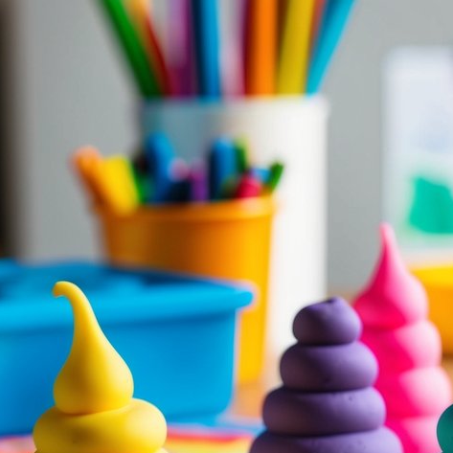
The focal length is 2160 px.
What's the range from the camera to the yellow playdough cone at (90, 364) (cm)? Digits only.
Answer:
68.0
